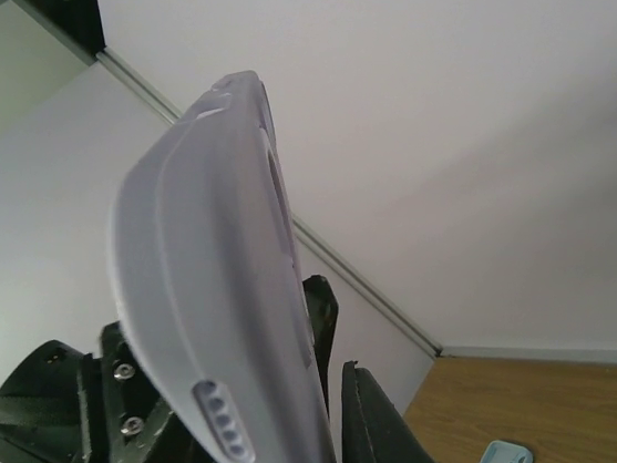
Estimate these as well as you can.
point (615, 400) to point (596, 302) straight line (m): 0.12
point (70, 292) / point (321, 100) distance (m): 0.57
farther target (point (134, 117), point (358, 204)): point (134, 117)
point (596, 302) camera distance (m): 0.54
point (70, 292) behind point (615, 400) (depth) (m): 0.27
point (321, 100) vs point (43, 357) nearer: point (43, 357)
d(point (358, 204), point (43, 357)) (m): 0.55
